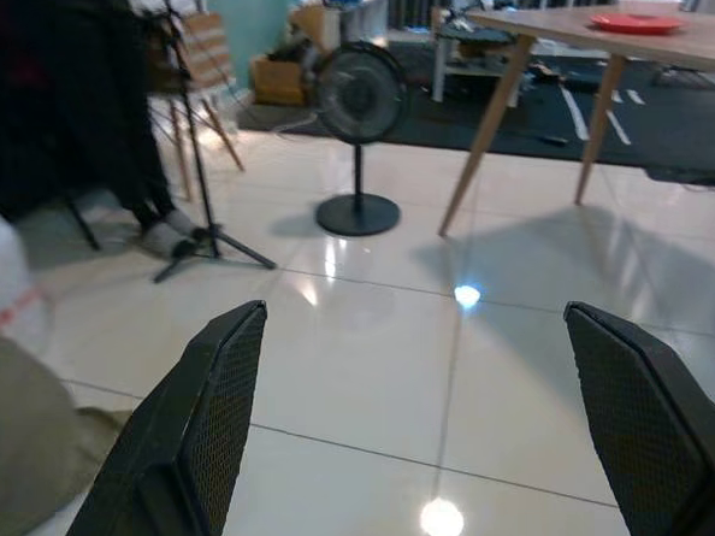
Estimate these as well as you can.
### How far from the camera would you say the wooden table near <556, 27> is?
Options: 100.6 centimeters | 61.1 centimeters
100.6 centimeters

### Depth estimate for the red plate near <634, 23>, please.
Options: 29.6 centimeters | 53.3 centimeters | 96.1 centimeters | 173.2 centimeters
96.1 centimeters

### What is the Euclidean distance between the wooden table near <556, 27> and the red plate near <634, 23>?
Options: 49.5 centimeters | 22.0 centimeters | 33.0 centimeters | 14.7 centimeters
14.7 centimeters

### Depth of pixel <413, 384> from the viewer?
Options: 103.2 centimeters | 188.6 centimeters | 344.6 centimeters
103.2 centimeters

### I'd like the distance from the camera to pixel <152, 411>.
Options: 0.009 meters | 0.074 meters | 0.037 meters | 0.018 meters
0.074 meters

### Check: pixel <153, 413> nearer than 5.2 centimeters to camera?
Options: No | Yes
No

